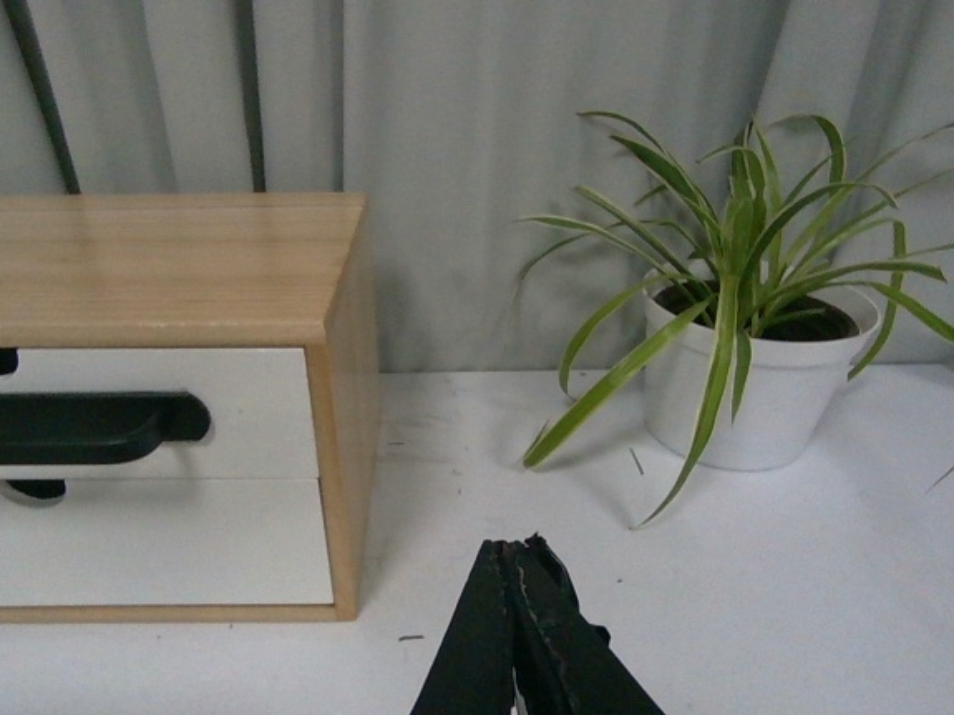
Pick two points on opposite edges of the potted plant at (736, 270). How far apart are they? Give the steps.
Real size ≈ 27.3 cm
Edge pixels: (736, 140), (736, 468)
Size in pixels = 468 − 140 = 328 px
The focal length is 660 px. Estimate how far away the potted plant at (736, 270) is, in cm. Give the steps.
Depth = focal length × real size ÷ size in pixels = 660 × 27.3 ÷ 328 = 54.9 cm
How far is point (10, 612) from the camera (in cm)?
41.7
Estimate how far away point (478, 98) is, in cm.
54.2
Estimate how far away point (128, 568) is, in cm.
39.4
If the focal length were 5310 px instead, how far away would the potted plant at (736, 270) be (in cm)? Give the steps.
Depth = focal length × real size ÷ size in pixels = 5310 × 27.3 ÷ 328 = 442.0 cm
